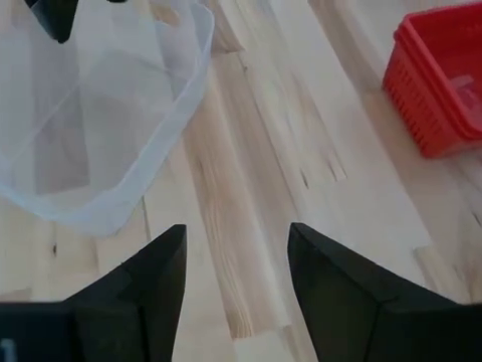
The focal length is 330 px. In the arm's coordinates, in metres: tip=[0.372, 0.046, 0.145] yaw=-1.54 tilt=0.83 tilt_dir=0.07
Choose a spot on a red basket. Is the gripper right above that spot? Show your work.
Red basket: pixel (476, 85)
Where the gripper would land: (232, 301)
Offset right in the image ≈ 0.242 m
Offset up in the image ≈ 0.194 m
Image right, in the arm's axes = (cos(yaw), sin(yaw)) = (cos(-1.54), sin(-1.54)) = (0.031, -1.000)
Image up, in the arm's axes = (-sin(yaw), cos(yaw)) = (1.000, 0.031)
Move = offset right × image right + offset up × image up = 0.242 × (0.031, -1.000) + 0.194 × (1.000, 0.031) = (0.202, -0.236) m
New position = tip + move = (0.372, 0.046) + (0.202, -0.236) = (0.574, -0.190) m
Distance to move = √(0.202² + (-0.236)²) = 0.311 m
Lined up (within 0.02 m)? 0.311 ≥ 0.02, so no
